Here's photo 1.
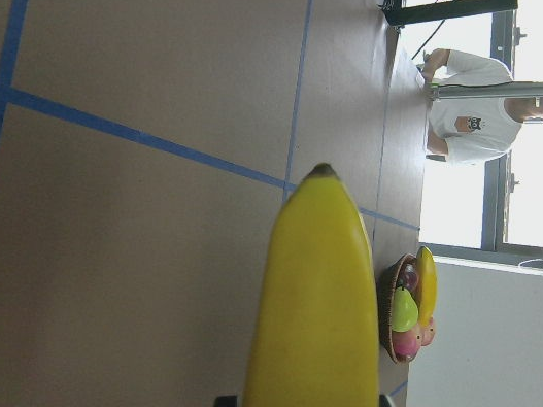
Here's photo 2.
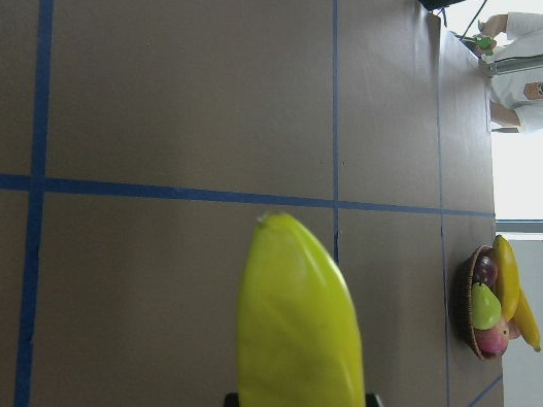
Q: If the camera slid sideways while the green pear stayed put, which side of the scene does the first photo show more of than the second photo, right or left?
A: right
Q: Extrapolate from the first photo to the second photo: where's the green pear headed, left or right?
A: right
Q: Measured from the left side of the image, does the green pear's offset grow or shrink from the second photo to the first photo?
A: shrink
